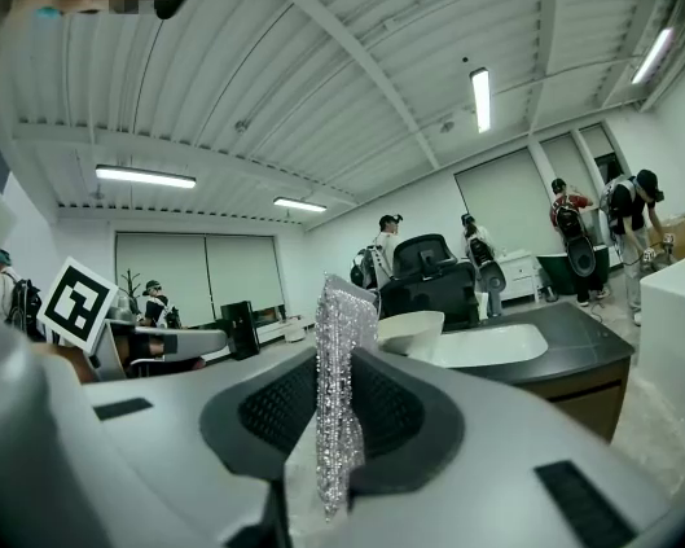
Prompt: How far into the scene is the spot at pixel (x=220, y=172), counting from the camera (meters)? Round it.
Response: 2.3 metres

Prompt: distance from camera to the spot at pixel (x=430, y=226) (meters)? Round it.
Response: 3.6 metres

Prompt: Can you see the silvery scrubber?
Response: Yes

